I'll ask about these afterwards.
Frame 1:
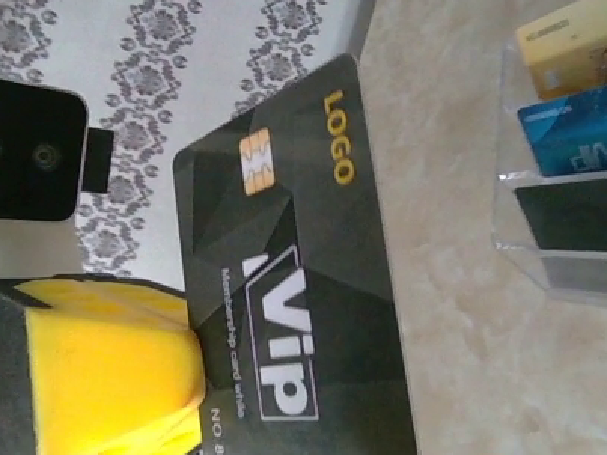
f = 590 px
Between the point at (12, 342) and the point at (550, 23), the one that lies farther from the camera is the point at (550, 23).
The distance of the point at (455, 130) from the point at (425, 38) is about 4.7 inches.
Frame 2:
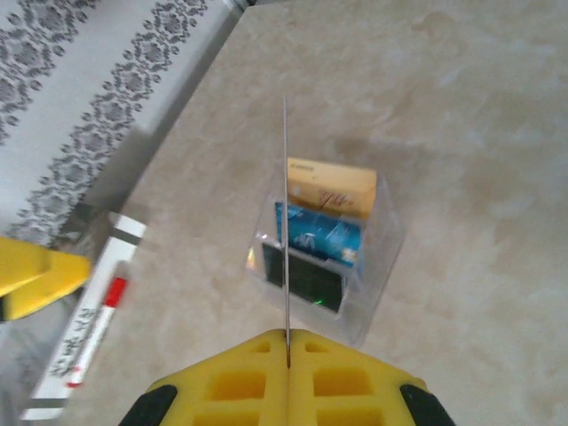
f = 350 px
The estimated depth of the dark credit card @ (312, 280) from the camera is 10.1 inches.
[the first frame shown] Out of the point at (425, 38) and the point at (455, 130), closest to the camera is the point at (455, 130).
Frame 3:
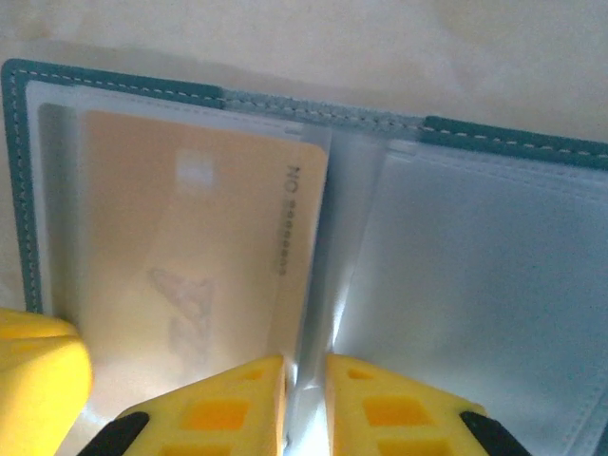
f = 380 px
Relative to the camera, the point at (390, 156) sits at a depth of 3.1 inches.
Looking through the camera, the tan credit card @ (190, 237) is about 3.8 inches away.
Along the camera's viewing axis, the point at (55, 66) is 3.8 inches out.
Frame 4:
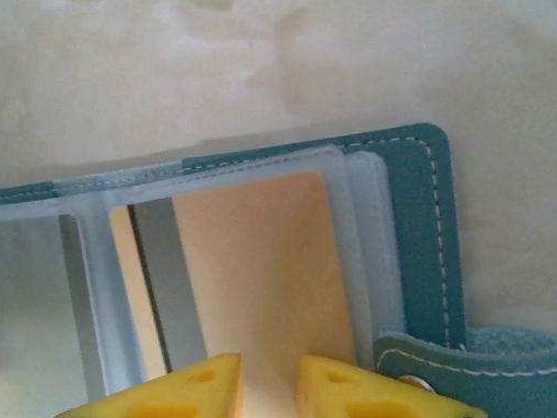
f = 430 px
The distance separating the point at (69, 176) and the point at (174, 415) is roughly 3.1 inches.
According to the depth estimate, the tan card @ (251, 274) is 3.6 inches from the camera.
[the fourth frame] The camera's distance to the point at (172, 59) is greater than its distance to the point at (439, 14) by 0.9 inches.
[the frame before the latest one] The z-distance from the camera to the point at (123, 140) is 3.8 inches.
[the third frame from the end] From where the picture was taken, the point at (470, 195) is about 10.2 inches away.
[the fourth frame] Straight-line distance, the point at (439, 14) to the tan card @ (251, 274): 2.5 inches.
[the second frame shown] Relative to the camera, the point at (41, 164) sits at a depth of 20.9 inches.
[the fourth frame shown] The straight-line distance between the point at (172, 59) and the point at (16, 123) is 2.3 inches.
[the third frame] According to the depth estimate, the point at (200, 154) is 3.6 inches from the camera.
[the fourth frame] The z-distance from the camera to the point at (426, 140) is 3.3 inches.
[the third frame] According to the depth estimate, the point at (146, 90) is 3.6 inches from the camera.
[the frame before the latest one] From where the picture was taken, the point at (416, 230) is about 3.2 inches away.
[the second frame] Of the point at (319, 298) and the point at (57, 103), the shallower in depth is the point at (319, 298).
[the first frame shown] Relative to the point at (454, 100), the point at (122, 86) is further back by 6.8 inches.
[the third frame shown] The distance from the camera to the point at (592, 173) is 2.8 inches.
